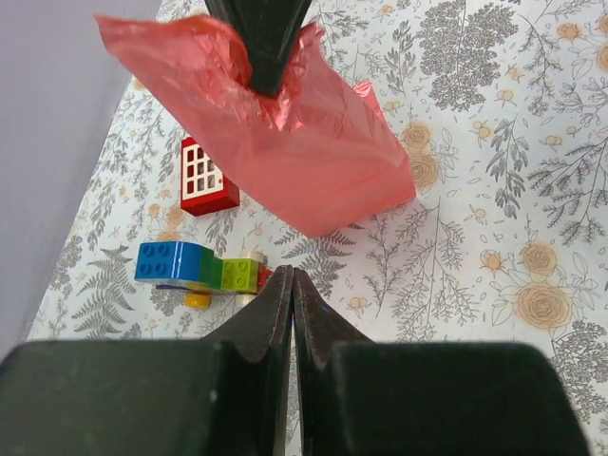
**Is the bag at (313, 151) on the gripper's line, within 2.3cm? Write 1 for yes and 0 for no.**
1

**Give me the range from the camera to the bag at (313, 151). Measure in centimetres.**
About 19.5cm

